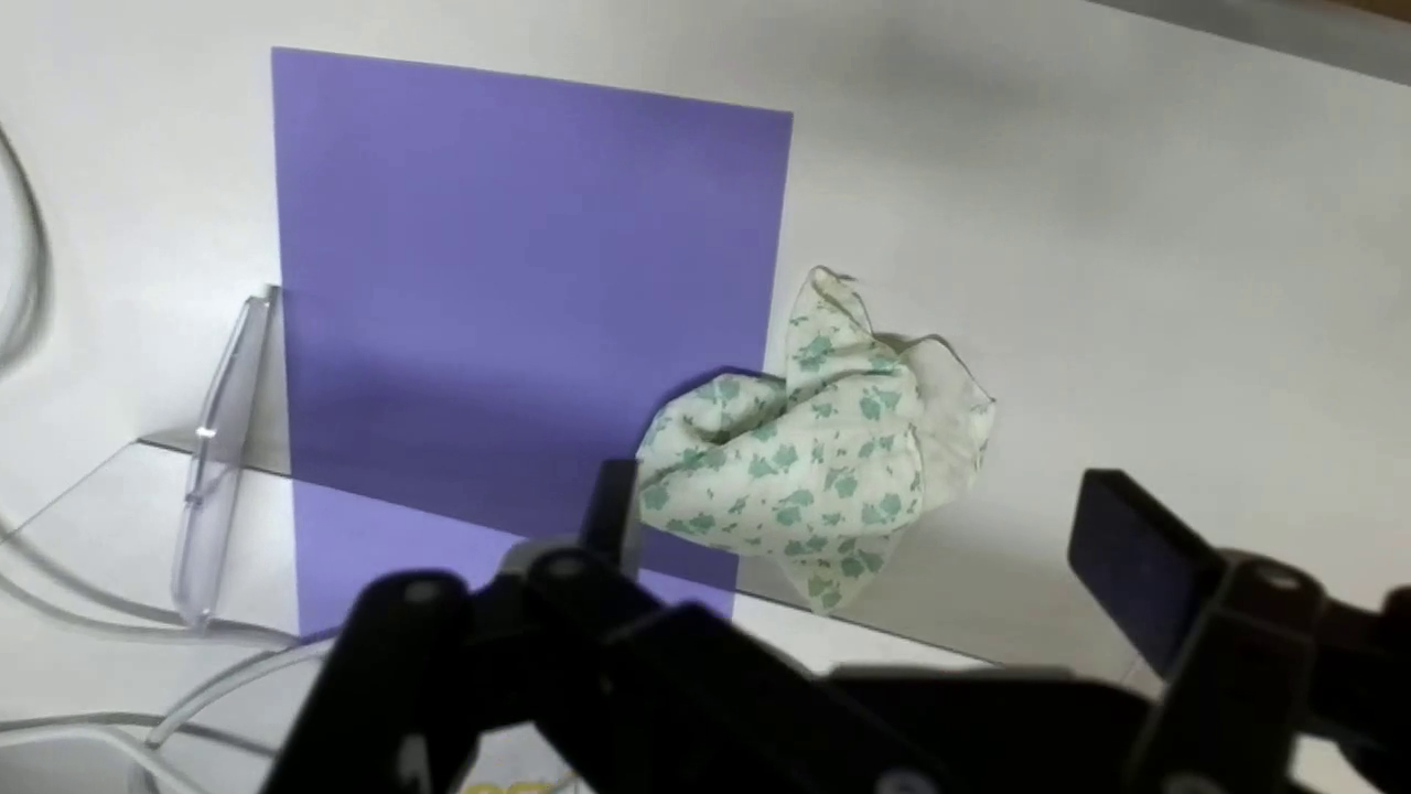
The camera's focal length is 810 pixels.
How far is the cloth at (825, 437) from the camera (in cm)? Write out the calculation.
True span: about 17.6 cm
Opposite edges: (713, 546), (929, 338)
Span in pixels = sqrt((929 - 713)^2 + (546 - 338)^2) = 300 px
Distance = focal length * true span / span in pixels = 810 * 17.6 / 300 = 47.5 cm
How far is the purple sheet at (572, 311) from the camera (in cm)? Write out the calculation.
True span: about 25.7 cm
Opposite edges: (283, 276), (765, 335)
Span in pixels = sqrt((765 - 283)^2 + (335 - 276)^2) = 486 px
Distance = focal length * true span / span in pixels = 810 * 25.7 / 486 = 42.8 cm
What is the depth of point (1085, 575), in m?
0.156
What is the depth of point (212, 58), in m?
0.382
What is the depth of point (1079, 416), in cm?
51.3
